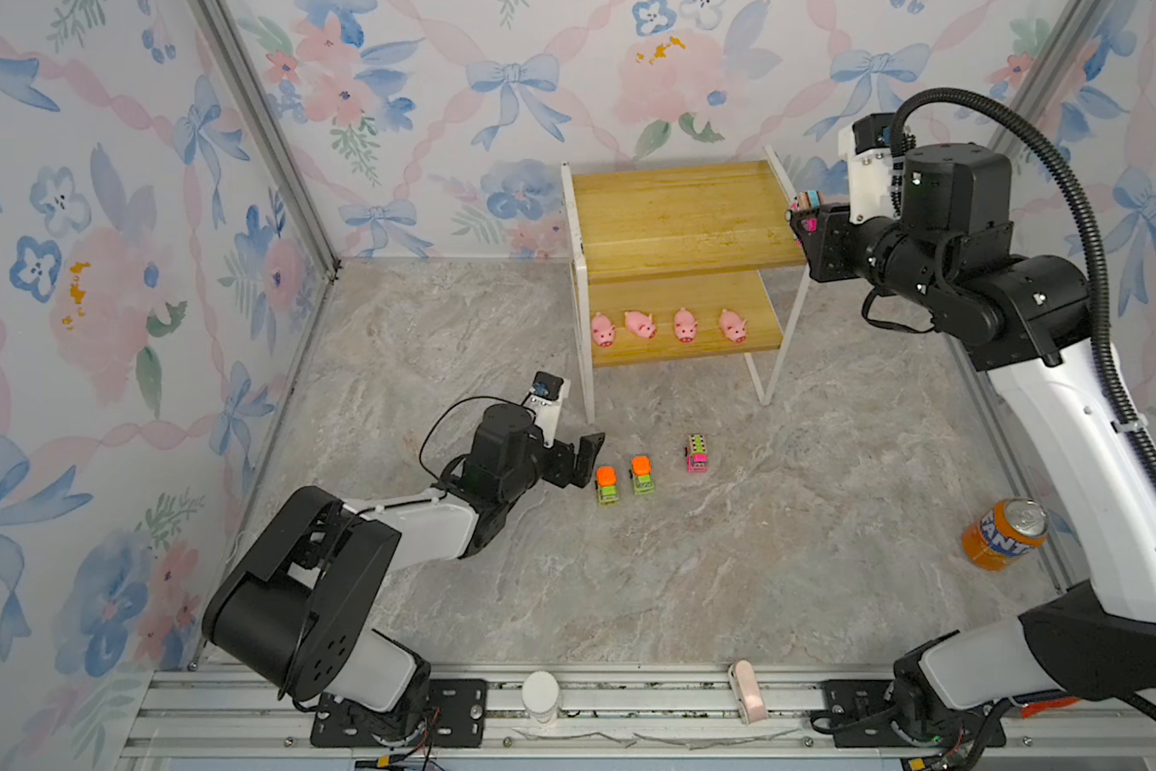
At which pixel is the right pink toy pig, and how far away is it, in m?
(732, 326), 0.897 m
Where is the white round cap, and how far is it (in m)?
(541, 691), 0.706 m
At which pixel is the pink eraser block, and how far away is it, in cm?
(744, 673), 75.6 cm
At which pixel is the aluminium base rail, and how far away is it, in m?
(559, 735), 0.746 m
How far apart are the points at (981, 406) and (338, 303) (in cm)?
113.3
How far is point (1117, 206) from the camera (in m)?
0.836
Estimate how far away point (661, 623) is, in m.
0.821
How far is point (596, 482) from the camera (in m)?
0.926
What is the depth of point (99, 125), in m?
0.697
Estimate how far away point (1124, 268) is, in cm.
82.1
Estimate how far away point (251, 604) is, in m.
0.455
